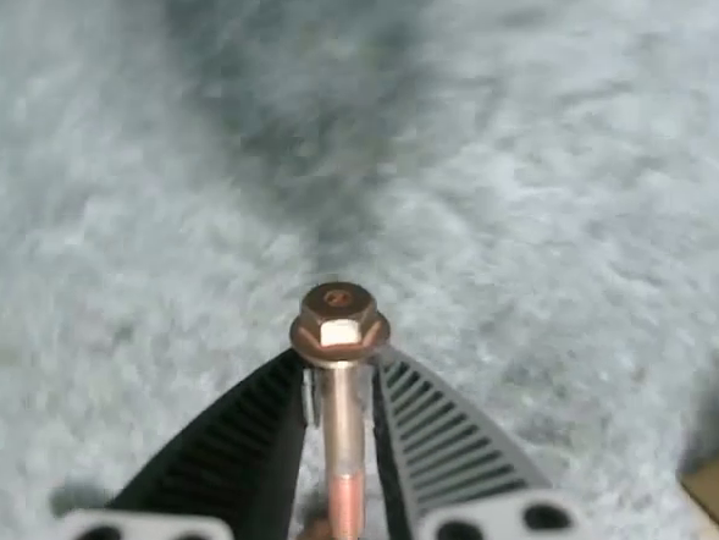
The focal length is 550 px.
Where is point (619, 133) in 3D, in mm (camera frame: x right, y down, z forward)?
(70, -36, 148)

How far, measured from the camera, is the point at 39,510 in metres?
0.163

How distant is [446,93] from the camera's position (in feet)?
0.457

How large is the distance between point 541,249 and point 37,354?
0.141 m

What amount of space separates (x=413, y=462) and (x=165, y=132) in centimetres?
9.7

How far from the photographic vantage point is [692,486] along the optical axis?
0.621ft

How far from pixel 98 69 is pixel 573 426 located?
0.553 ft

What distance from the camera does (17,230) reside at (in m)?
0.137

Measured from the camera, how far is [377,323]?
4.55 inches

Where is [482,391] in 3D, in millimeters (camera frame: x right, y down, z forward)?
(38, 37, 169)

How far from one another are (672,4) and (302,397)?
5.22 inches

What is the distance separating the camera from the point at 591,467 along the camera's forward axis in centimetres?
18.3

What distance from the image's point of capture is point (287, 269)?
149 millimetres

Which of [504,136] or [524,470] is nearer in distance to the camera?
[524,470]

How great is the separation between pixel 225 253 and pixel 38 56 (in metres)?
0.061

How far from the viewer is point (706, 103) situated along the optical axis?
0.488 feet

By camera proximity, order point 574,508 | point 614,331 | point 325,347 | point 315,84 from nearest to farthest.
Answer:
point 574,508, point 325,347, point 315,84, point 614,331

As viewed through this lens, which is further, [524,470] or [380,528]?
[380,528]

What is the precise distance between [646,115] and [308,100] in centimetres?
9.0

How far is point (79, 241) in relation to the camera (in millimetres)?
140

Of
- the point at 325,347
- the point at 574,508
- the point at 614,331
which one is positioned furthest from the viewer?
the point at 614,331

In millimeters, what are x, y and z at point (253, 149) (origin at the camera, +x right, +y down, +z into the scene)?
(-27, -30, 138)

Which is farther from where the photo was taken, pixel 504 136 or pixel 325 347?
pixel 504 136
